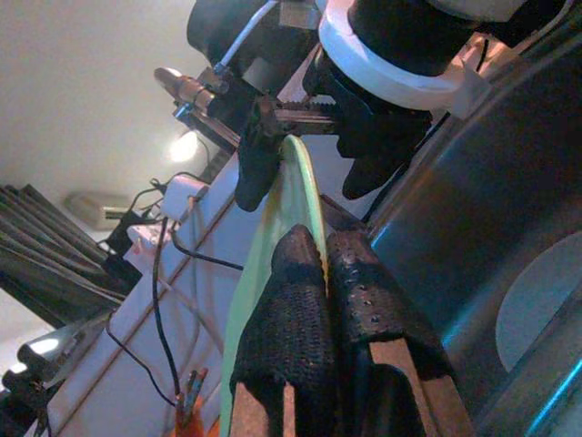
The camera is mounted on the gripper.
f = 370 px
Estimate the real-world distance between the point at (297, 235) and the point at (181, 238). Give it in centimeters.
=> 52.8 centimeters
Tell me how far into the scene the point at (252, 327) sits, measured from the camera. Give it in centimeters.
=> 6.7 centimeters
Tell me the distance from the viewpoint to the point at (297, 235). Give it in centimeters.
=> 8.9 centimeters
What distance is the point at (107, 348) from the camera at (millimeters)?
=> 592 millimeters
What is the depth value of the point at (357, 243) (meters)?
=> 0.085 meters
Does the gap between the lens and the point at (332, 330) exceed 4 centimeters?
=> Yes
